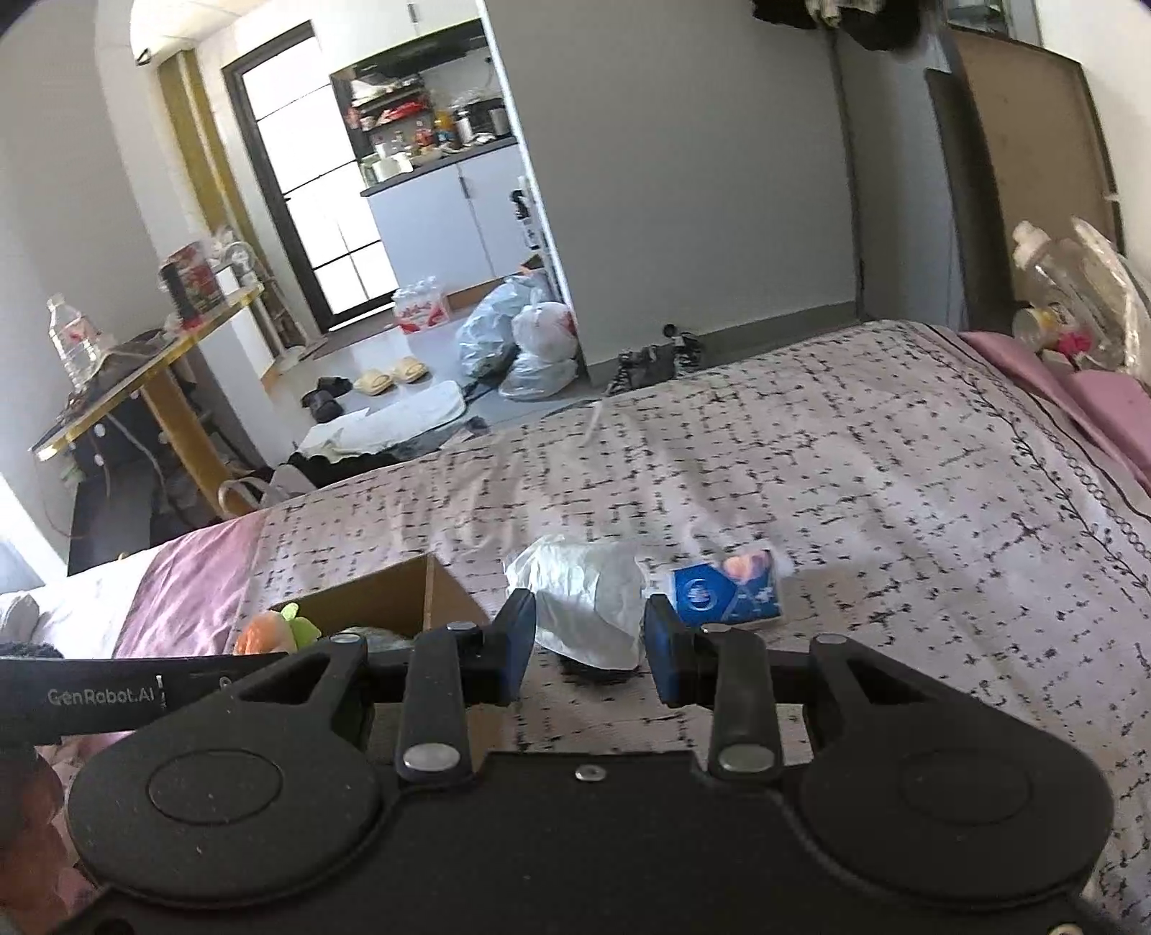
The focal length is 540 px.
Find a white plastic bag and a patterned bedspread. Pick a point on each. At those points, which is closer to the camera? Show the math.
White plastic bag: at (585, 585), depth ≈ 13.7 cm
Patterned bedspread: at (944, 517), depth ≈ 36.1 cm
Depths: 13.7 < 36.1
Answer: white plastic bag
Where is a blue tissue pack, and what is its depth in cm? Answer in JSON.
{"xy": [737, 589], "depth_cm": 34.4}
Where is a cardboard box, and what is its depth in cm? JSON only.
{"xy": [409, 598], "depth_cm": 34.6}
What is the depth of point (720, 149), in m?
1.27
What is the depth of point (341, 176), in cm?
254.8
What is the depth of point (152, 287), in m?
1.16
